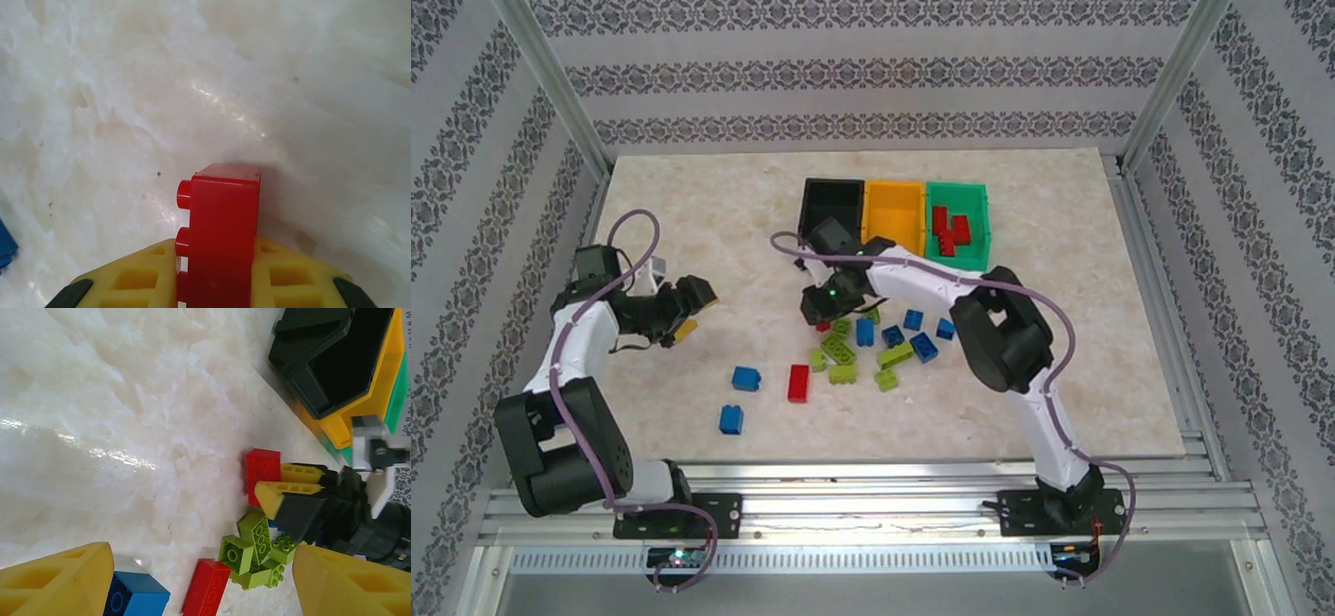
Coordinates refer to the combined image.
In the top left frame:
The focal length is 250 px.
> From this vantage point, how far off is the red brick at <225, 212>?
7.1 cm
> Give me the depth of point <256, 273>.
6.8 cm
> For this image, is the camera closer to point <234, 75> or not, when compared with point <40, 58>? Reply YES or NO.
YES
> Work out how far point <255, 279> is from the camera's viewpoint.
6.5 cm
